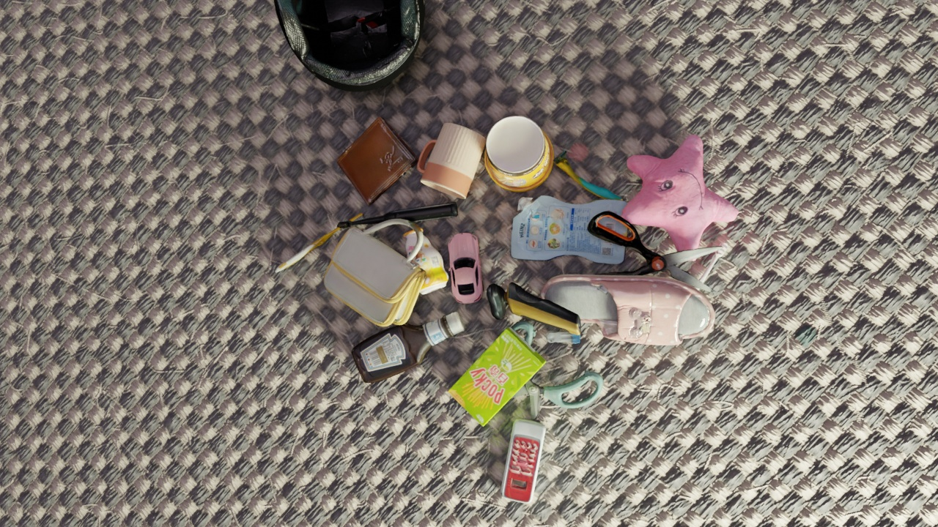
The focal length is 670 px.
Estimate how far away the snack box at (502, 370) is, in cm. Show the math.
Edge pixels: (527, 343), (465, 409)
True size across the line of sight ~ 15.1 cm
Size in the image = sqrt((527 - 465)**2 + (409 - 343)**2) = 91 px
Depth = focal length * true size / size in the image = 670 * 15.1 / 91 = 111.2 cm
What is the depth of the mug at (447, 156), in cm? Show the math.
Edge pixels: (462, 125), (437, 190)
True size across the line of sight ~ 11.9 cm
Size in the image = sqrt((462 - 437)**2 + (190 - 125)**2) = 70 px
Depth = focal length * true size / size in the image = 670 * 11.9 / 70 = 113.9 cm
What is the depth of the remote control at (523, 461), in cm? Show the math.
Edge pixels: (530, 420), (515, 501)
True size across the line of sight ~ 13.7 cm
Size in the image = sqrt((530 - 515)**2 + (501 - 420)**2) = 82 px
Depth = focal length * true size / size in the image = 670 * 13.7 / 82 = 111.9 cm
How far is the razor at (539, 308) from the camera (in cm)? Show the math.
Edge pixels: (486, 297), (578, 315)
True size across the line of sight ~ 15.2 cm
Size in the image = sqrt((578 - 486)**2 + (315 - 297)**2) = 94 px
Depth = focal length * true size / size in the image = 670 * 15.2 / 94 = 108.3 cm
